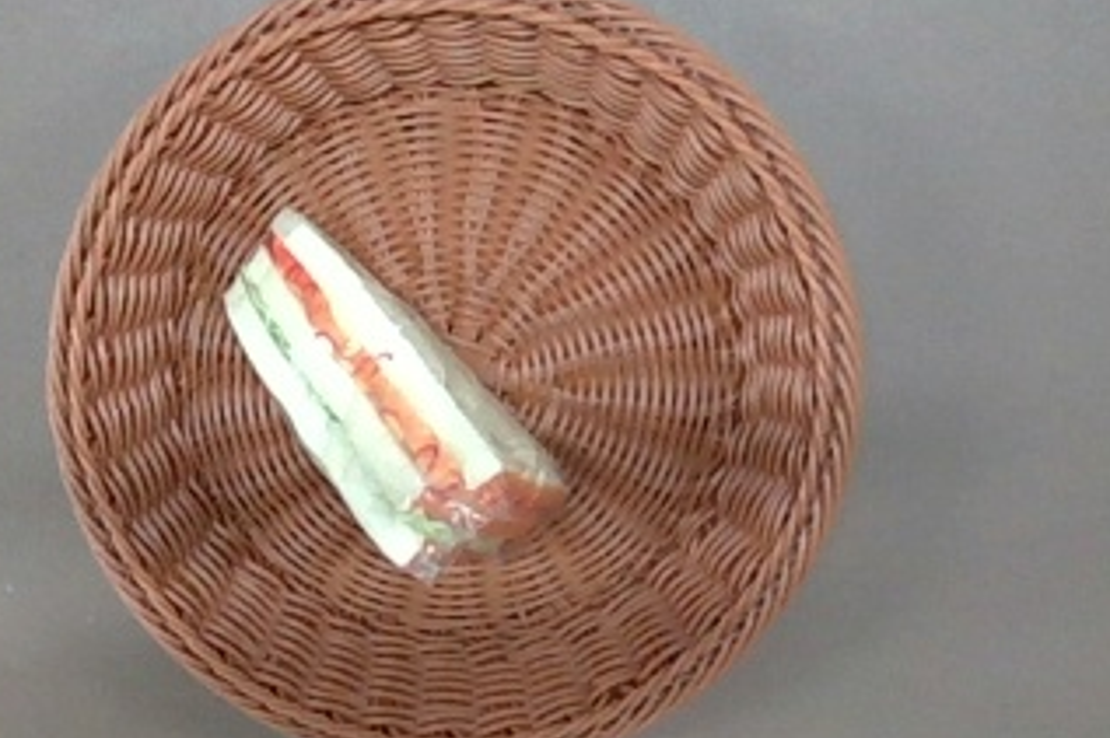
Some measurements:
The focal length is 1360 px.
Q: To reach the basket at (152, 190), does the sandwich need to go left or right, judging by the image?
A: left
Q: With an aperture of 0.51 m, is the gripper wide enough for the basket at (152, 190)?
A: yes
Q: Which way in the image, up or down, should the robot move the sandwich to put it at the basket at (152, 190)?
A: up
